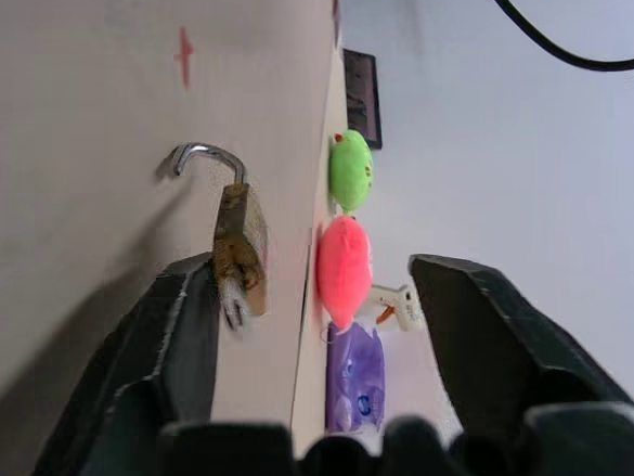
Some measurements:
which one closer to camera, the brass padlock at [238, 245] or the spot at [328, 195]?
brass padlock at [238, 245]
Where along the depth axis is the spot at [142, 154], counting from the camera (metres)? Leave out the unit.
0.099
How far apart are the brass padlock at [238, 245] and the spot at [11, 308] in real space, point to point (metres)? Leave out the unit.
0.043
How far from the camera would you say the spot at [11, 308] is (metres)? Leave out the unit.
0.066
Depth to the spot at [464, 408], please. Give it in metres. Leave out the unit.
0.080
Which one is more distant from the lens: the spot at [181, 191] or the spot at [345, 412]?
spot at [345, 412]
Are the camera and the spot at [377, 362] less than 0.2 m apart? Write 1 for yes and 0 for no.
0
